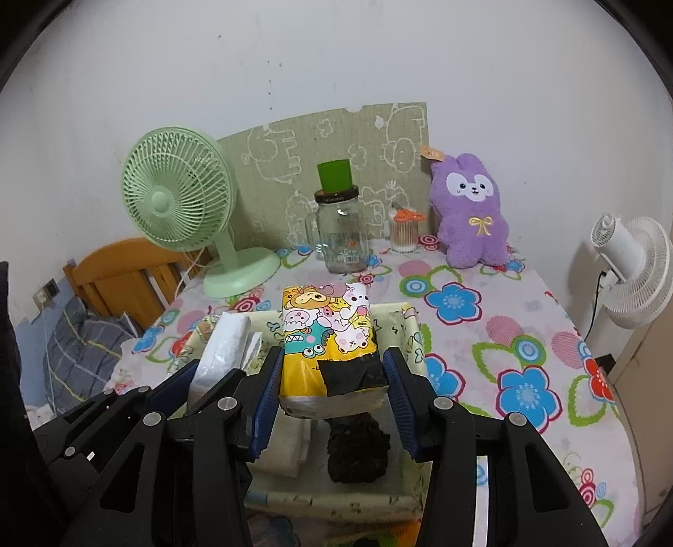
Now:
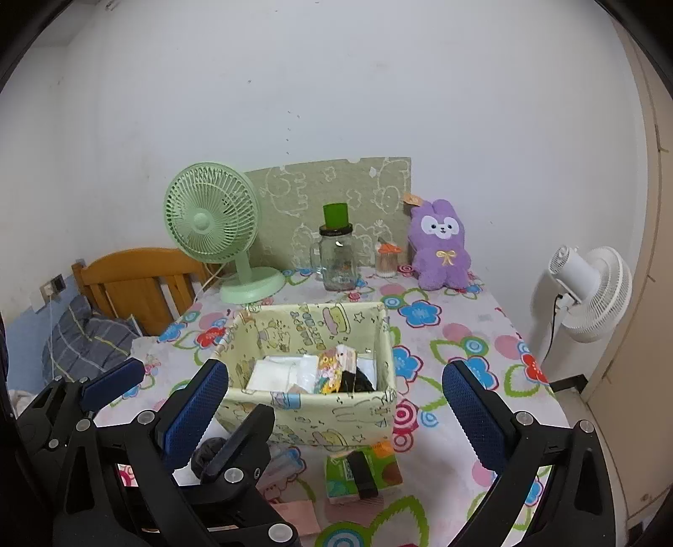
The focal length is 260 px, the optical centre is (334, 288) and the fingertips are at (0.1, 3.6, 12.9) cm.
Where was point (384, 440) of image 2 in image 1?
[412, 520]
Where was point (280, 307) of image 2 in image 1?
[253, 314]
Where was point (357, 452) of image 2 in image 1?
[370, 539]
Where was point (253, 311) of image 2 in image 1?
[214, 320]
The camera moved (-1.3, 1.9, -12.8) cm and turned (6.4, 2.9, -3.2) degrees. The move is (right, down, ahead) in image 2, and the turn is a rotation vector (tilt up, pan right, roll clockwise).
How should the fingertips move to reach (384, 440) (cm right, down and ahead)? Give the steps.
Match in image 1: (412, 520)
Lens distortion: too large to triangulate
Depth by eye ~ 23.2 cm
Right of the camera ~ 5.2 cm
Down from the camera ~ 15.8 cm
Offset = (right, down, depth) - fingertips = (5.2, 15.8, 23.2) - (0.1, 3.6, 12.9) = (5.1, 12.2, 10.3) cm
Between the fingers? no
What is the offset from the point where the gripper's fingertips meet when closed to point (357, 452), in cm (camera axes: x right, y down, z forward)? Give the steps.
Match in image 1: (370, 539)
Lens distortion: too large to triangulate
Depth by eye ~ 22.0 cm
Right of the camera ~ 2.3 cm
Down from the camera ~ 16.3 cm
Offset = (right, down, depth) - fingertips = (2.3, 16.3, 22.0) - (0.1, 3.6, 12.9) = (2.2, 12.7, 9.1) cm
Between the fingers? no
